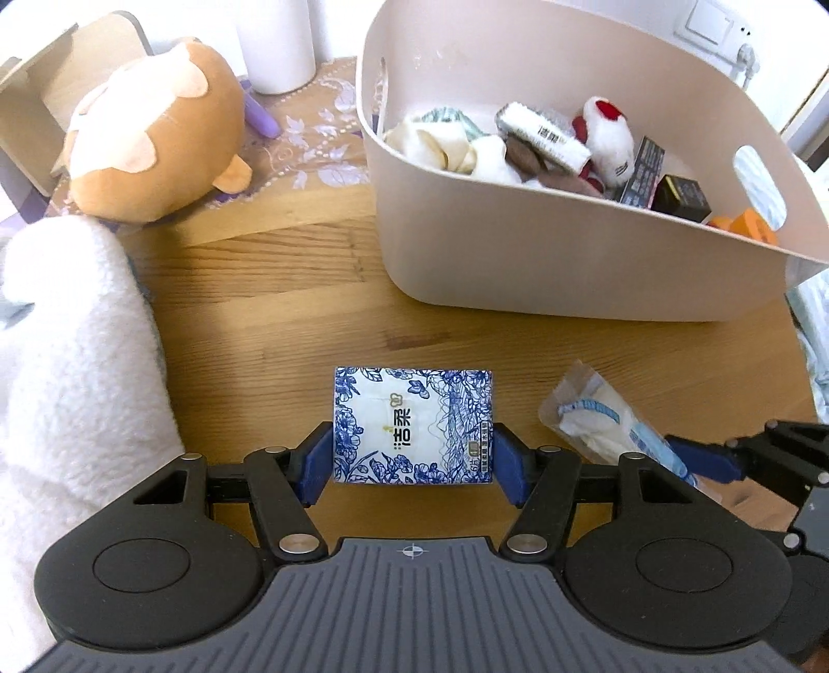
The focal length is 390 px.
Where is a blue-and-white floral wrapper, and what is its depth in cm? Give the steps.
Pixel: (412, 425)
Edges: (333, 425), (492, 427)
Size in pixels = sqrt((492 - 333)**2 + (427 - 425)**2) = 159 px
Actual size ~ 5.5 cm
Distance from the camera = focal length * actual size / size in pixels = 390 * 5.5 / 159 = 13.5 cm
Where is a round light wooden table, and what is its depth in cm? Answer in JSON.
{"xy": [270, 321], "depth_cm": 20.1}
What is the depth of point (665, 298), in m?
0.168
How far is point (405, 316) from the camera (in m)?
0.204
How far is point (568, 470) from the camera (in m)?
0.087
